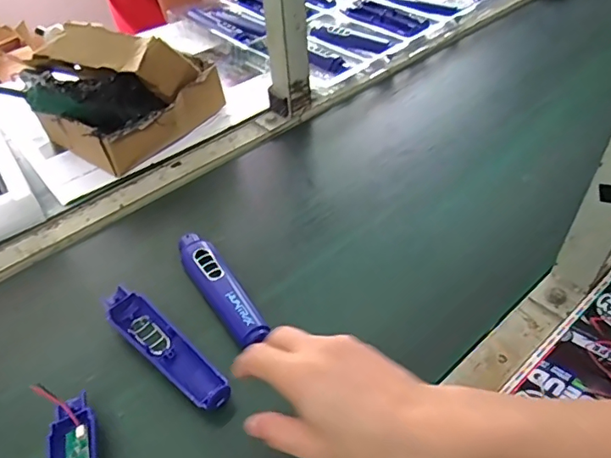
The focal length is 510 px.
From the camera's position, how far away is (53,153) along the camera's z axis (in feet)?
2.406

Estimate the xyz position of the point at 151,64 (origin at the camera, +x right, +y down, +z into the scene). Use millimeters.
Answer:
(-195, -209, 643)

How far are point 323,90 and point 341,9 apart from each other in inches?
11.31

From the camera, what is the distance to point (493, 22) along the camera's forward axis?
0.981 metres

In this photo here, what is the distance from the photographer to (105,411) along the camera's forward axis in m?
0.440

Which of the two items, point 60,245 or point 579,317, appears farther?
point 60,245

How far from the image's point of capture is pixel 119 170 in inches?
25.54

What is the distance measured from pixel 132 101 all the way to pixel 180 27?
0.348 meters

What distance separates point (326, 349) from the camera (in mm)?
330

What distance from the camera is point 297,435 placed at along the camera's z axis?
31.9 cm

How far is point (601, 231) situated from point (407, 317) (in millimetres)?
210

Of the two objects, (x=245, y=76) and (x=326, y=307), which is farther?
(x=245, y=76)

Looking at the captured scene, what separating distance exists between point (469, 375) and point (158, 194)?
16.53 inches

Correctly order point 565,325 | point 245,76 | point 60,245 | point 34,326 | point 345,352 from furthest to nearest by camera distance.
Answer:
point 245,76 > point 60,245 > point 34,326 > point 565,325 > point 345,352

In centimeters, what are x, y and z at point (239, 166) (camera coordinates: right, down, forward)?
(-9.0, -8.4, 68.7)

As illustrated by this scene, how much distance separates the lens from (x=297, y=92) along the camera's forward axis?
726 millimetres

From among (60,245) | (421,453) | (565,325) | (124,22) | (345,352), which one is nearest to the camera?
(421,453)

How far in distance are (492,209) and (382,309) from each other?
18.3 centimetres

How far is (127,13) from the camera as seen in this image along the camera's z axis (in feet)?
3.775

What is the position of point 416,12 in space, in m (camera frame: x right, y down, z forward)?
(0.209, -0.408, 0.953)

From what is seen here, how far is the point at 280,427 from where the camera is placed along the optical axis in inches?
13.11

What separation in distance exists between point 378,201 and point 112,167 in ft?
1.123
